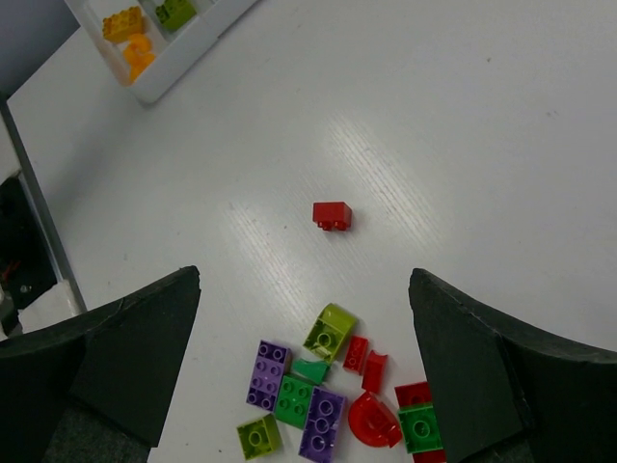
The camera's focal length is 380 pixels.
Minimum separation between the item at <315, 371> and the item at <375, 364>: 0.034 metres
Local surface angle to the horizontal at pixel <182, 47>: 89 degrees
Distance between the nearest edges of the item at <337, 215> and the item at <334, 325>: 0.073 metres
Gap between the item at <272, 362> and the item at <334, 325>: 0.017 metres
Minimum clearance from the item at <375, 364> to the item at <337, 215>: 0.118 metres
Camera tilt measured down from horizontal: 67 degrees
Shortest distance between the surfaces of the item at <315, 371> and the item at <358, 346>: 0.016 metres
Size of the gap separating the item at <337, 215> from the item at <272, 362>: 0.122 metres
